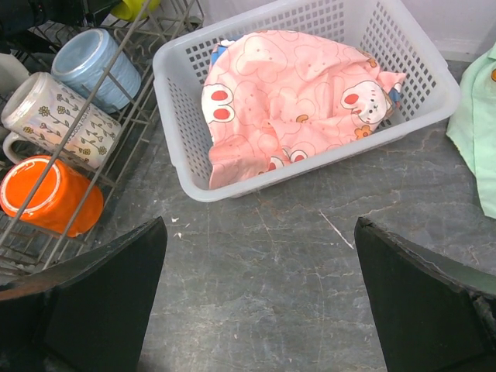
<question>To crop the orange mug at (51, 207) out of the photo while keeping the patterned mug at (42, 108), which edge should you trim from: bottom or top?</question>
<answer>bottom</answer>
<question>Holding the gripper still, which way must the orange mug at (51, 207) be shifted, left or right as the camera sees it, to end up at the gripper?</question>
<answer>right</answer>
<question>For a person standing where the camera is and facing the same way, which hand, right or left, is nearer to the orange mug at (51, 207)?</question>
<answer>left</answer>
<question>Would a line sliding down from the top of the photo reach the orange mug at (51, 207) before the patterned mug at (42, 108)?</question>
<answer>no</answer>
